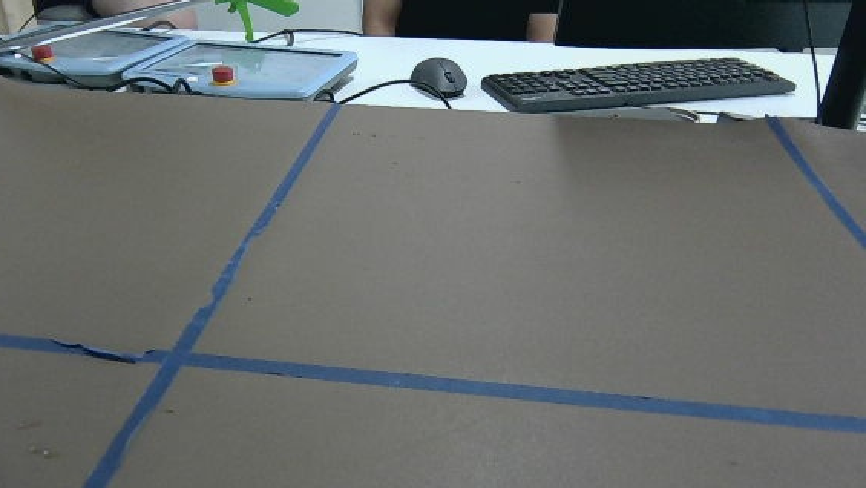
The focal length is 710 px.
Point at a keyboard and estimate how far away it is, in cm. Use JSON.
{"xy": [636, 85], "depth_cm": 102.0}
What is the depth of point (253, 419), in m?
0.32
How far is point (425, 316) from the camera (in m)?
0.39
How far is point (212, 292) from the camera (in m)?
0.41
